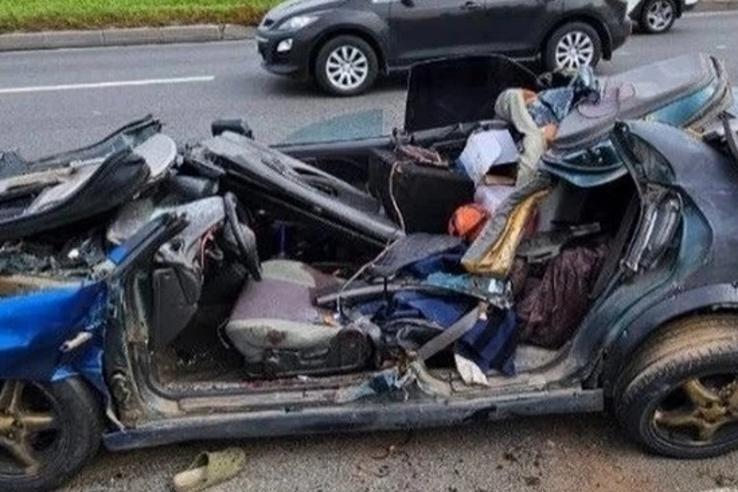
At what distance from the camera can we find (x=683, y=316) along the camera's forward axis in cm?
283

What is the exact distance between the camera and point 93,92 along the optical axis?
8845 mm

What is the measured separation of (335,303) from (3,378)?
1.18 metres

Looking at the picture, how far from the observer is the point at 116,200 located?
2623 mm

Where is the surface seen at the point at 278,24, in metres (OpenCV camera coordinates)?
(-0.96, -2.34, 8.60)

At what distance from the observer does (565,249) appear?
310 centimetres

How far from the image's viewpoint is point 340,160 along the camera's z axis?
13.1 ft

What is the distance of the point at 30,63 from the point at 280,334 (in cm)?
901

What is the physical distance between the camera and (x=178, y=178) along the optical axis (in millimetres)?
2967

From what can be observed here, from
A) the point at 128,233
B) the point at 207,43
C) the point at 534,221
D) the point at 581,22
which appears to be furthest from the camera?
the point at 207,43

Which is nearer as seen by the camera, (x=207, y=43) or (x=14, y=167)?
(x=14, y=167)

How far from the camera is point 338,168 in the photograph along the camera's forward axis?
400 cm

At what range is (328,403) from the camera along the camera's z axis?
2808mm

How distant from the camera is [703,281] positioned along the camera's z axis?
275 centimetres

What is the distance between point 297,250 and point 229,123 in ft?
2.49

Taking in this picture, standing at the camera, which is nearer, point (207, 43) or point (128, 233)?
point (128, 233)

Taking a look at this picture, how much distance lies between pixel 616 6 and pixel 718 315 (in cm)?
730

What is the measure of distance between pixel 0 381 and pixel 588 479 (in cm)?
204

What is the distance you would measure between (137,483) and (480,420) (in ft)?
4.10

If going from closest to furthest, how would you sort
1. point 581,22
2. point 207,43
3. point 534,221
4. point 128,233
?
point 128,233
point 534,221
point 581,22
point 207,43

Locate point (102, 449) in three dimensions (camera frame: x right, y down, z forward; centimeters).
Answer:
(-98, 75, 296)

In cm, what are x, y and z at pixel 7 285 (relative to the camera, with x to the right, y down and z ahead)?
(-114, 13, 254)

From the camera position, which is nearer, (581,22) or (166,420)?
(166,420)
